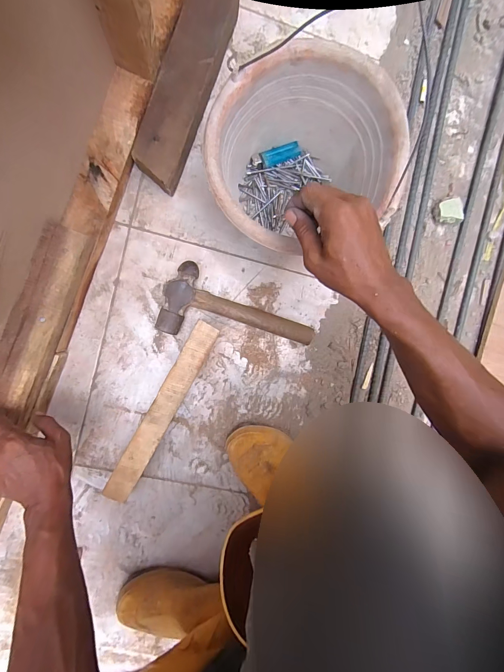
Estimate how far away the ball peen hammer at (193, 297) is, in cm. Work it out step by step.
Edge pixels: (157, 319), (315, 331)
Real size parallel to the image plane ≈ 26.2 cm
Apparent size = √((315 - 157)² + (331 - 319)²) = 158 px
Focal length ≈ 310 px
Depth = focal length × real size / apparent size = 310 × 26.2 / 158 = 51.4 cm
